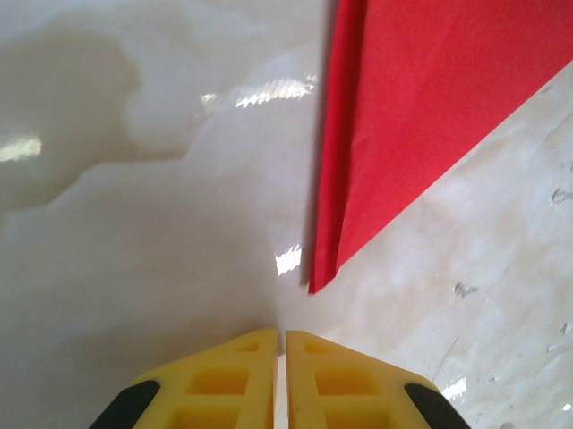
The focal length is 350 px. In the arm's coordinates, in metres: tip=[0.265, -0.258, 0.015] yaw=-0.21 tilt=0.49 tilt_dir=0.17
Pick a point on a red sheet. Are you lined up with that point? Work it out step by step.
Red sheet: pixel (426, 75)
Where the gripper would land: (278, 339)
Offset right in the image ≈ 0.039 m
Offset up in the image ≈ 0.070 m
Image right, in the arm's axes = (cos(yaw), sin(yaw)) = (cos(-0.21), sin(-0.21)) = (0.978, -0.208)
Image up, in the arm's axes = (-sin(yaw), cos(yaw)) = (0.208, 0.978)
Move = offset right × image right + offset up × image up = 0.039 × (0.978, -0.208) + 0.070 × (0.208, 0.978) = (0.053, 0.060) m
Goal = tip + move = (0.265, -0.258) + (0.053, 0.060) = (0.318, -0.198) m
Distance to move = √(0.053² + 0.060²) = 0.080 m
Lined up (within 0.02 m)? 0.080 ≥ 0.02, so no
